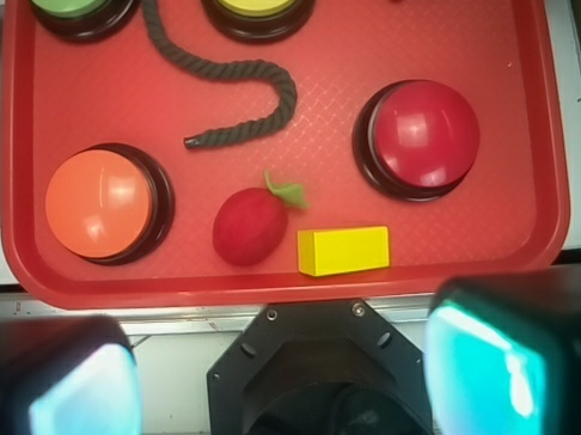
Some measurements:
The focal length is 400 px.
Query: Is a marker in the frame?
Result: No.
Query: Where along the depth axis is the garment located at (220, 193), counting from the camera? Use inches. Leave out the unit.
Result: Not in view.
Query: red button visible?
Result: Yes.
